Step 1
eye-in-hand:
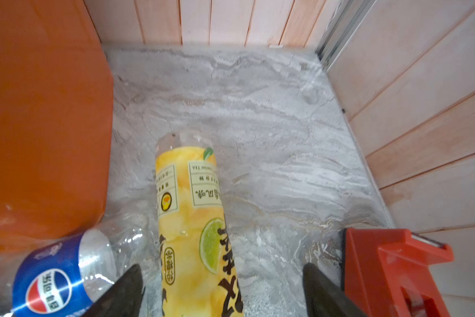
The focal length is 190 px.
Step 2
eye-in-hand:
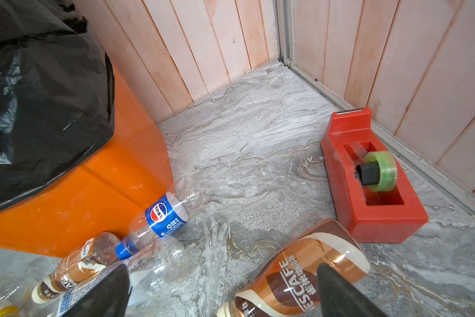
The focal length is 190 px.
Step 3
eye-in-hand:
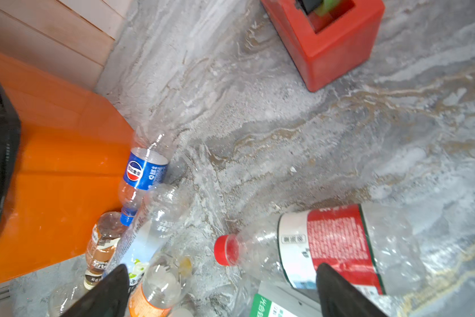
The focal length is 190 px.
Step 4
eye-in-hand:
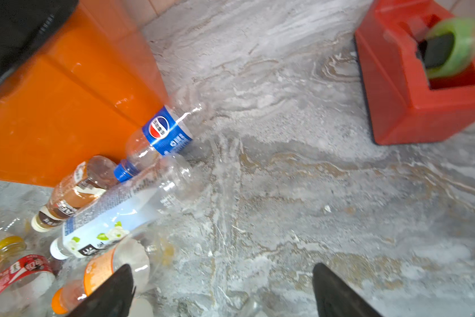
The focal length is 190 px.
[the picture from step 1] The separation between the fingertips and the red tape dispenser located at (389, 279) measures 16.4 centimeters.
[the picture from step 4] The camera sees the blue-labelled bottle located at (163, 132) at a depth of 23.3 centimeters.
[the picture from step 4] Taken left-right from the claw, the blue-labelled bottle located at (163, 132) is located 6.8 centimeters left.
